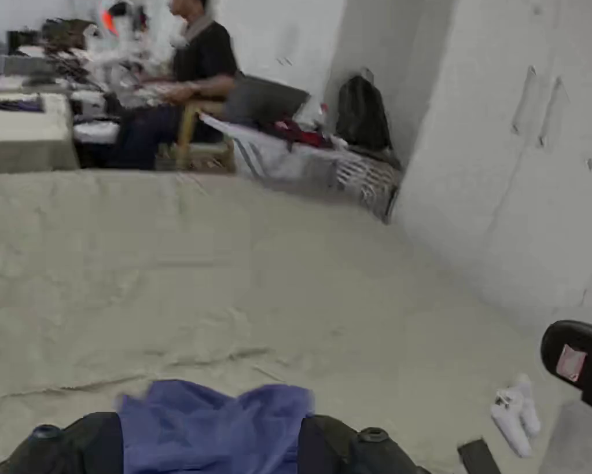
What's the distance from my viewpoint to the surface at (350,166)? 176.3 cm
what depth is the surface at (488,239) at 119.8 cm
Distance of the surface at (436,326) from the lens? 69.8 cm
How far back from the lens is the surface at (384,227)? 118.2 cm
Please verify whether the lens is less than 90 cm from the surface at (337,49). no
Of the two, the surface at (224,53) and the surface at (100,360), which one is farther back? the surface at (224,53)
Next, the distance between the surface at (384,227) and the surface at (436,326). 53.5 cm
